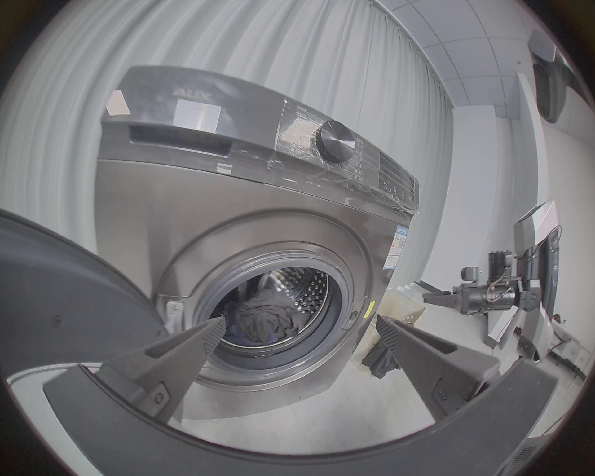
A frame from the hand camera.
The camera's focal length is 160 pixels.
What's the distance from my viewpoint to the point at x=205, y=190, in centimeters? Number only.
16.5
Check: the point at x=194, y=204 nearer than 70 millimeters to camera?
nope
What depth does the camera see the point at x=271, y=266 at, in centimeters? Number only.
23.3
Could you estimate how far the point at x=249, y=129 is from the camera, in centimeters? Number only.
15.4
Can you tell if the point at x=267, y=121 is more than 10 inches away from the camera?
nope
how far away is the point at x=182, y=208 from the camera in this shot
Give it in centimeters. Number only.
16.0
